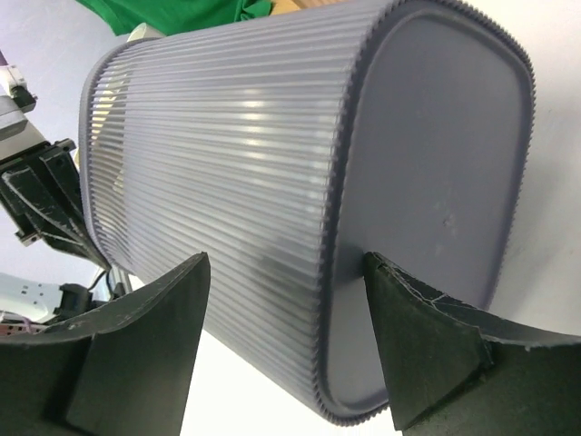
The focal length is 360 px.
Prompt: Is the surface at column 27, row 50 nearer than 0.5 m to the camera or not?
Response: no

Prompt: Could you work out the distance between the surface at column 442, row 422 and the surface at column 27, row 50, in metres? Just the number.
Response: 0.979

Prompt: Say whether the surface at column 348, row 127 is located less than 0.2 m from the camera that shot this.
Response: yes

Prompt: Does the surface at column 442, row 422 or the surface at column 546, row 298 sit farther from the camera?
Response: surface at column 546, row 298

Prompt: what is distance of the surface at column 59, row 172 to the camera
Measure in metres. Just the number.
Response: 0.326

Prompt: At what distance from the camera does the surface at column 493, row 281 appear, in metres? Just the number.
Response: 0.223

Prompt: How far is the surface at column 493, row 281 from the surface at column 348, row 127, in metres? Just the number.
Response: 0.164

